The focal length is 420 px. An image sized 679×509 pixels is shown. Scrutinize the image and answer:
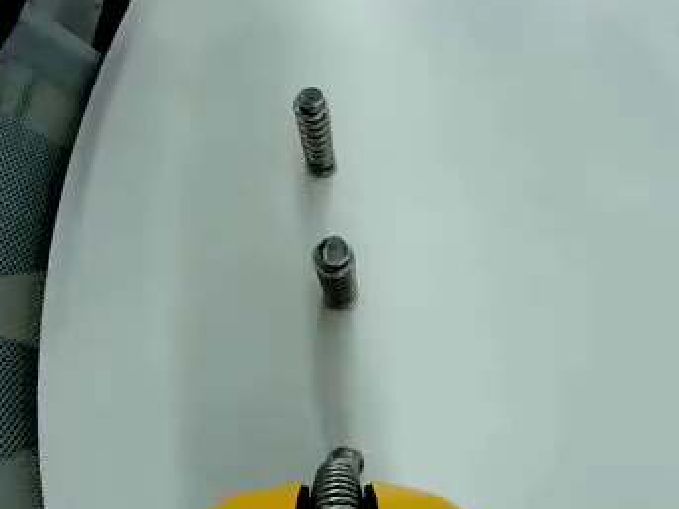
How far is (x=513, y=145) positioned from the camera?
0.753 ft

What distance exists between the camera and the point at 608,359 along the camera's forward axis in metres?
0.18

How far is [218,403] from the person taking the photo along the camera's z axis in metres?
0.19

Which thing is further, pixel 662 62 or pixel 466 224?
pixel 662 62

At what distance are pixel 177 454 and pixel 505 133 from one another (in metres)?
0.26

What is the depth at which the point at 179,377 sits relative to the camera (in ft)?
0.63

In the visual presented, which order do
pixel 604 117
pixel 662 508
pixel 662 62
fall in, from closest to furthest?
pixel 662 508
pixel 604 117
pixel 662 62

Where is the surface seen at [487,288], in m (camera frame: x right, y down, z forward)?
(0.074, 0.016, 0.199)

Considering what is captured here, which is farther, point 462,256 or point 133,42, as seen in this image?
point 133,42

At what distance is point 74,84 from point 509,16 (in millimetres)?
350

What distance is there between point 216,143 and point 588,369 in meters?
0.24

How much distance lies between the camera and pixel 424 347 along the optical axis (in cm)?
19.1

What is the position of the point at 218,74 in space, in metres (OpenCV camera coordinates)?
(-0.083, -0.126, 0.262)

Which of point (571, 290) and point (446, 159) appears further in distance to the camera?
point (446, 159)

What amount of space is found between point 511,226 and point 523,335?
0.06 meters

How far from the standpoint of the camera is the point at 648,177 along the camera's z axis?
220 mm

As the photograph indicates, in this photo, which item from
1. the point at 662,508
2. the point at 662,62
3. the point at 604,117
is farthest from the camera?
the point at 662,62

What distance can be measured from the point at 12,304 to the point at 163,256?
12.4 centimetres

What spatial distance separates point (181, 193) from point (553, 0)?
34.6 cm

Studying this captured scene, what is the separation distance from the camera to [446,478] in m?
0.17

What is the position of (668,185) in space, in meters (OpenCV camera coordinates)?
(0.222, -0.053, 0.217)

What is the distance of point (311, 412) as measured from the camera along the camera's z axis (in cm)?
18.2

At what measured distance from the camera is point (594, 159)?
0.23 meters
